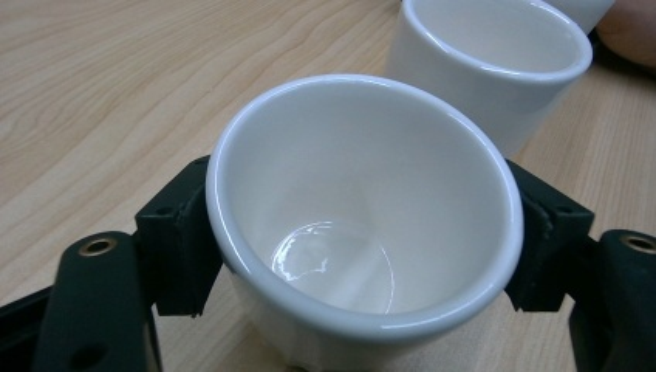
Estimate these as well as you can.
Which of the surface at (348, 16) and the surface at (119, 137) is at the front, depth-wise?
the surface at (119, 137)
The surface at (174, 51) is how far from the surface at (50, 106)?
0.068 m
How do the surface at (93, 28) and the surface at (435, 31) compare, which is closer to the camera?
the surface at (435, 31)
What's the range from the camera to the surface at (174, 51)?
0.195 m
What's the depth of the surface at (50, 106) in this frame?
0.160 m
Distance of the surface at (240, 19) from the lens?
0.222 m
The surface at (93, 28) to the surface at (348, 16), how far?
0.163 m
